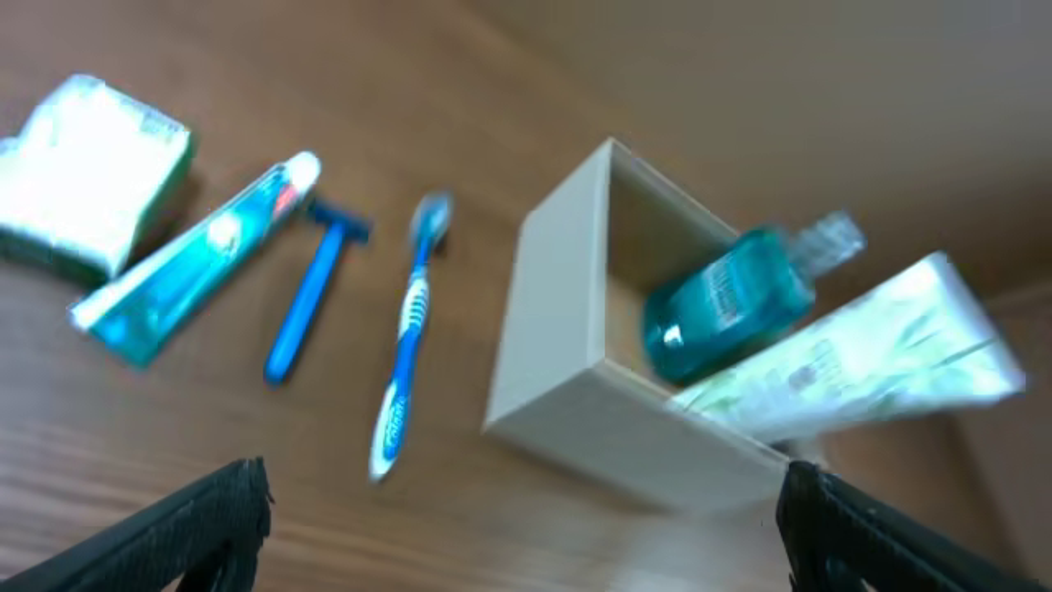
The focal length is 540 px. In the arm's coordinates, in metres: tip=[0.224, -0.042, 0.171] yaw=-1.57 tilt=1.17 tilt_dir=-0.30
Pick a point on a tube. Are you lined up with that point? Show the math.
Tube: pixel (855, 352)
Spot straight below the gripper: (267, 589)
Error right in the picture ~ 0.239 m
Error up in the picture ~ 0.119 m
Picture right, in the arm's axes = (cos(yaw), sin(yaw)) = (cos(-1.57), sin(-1.57)) = (0.001, -1.000)
Picture up, in the arm's axes = (-sin(yaw), cos(yaw)) = (1.000, 0.001)
Move = error right * picture right + error up * picture up = 0.239 * (0.001, -1.000) + 0.119 * (1.000, 0.001) = (0.119, -0.239) m
Target = tip + move = (0.224, -0.042) + (0.119, -0.239) = (0.343, -0.281) m
Distance to move = sqrt(0.119**2 + (-0.239)**2) = 0.267 m
Lined up (within 0.02 m)? 0.267 >= 0.02, so no
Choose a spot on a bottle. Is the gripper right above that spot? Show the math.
Bottle: pixel (724, 296)
Spot straight below the gripper: (267, 589)
Error right in the picture ~ 0.244 m
Error up in the picture ~ 0.201 m
Picture right, in the arm's axes = (cos(yaw), sin(yaw)) = (cos(-1.57), sin(-1.57)) = (0.001, -1.000)
Picture up, in the arm's axes = (-sin(yaw), cos(yaw)) = (1.000, 0.001)
Move = error right * picture right + error up * picture up = 0.244 * (0.001, -1.000) + 0.201 * (1.000, 0.001) = (0.201, -0.244) m
Target = tip + move = (0.224, -0.042) + (0.201, -0.244) = (0.425, -0.286) m
Distance to move = sqrt(0.201**2 + (-0.244)**2) = 0.316 m
Lined up (within 0.02 m)? 0.316 >= 0.02, so no
